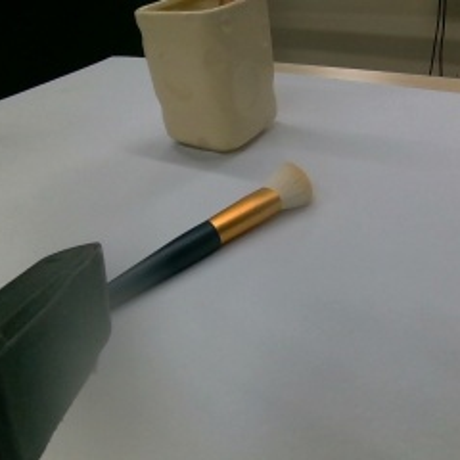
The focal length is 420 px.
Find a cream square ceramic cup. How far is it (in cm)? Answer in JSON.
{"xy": [206, 35], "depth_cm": 28.2}
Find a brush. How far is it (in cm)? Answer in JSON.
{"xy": [286, 194], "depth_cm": 26.0}
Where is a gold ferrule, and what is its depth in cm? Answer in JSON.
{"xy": [257, 206], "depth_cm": 25.3}
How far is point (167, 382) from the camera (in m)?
0.178
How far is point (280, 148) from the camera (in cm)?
34.0
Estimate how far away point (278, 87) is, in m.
0.454
